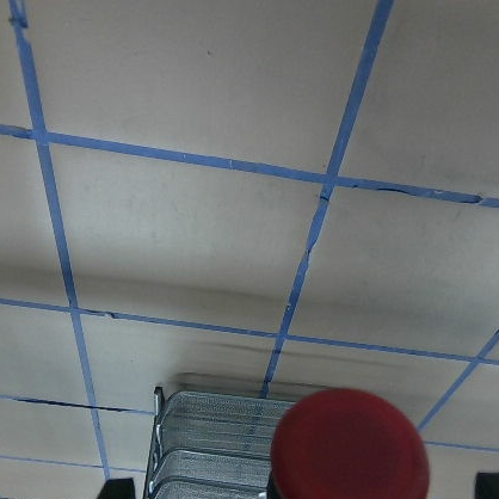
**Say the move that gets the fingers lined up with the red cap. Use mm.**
11 millimeters to the right, 17 millimeters up.

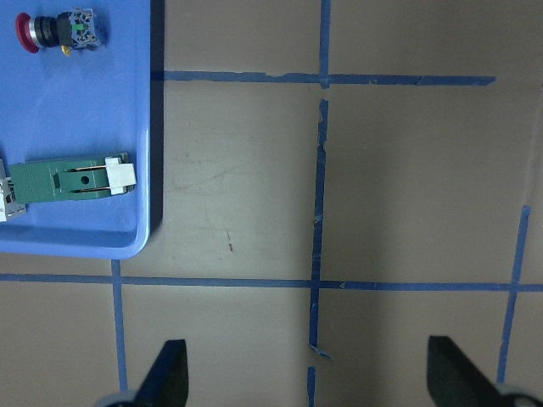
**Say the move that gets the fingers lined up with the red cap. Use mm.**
262 millimeters to the left, 210 millimeters up.

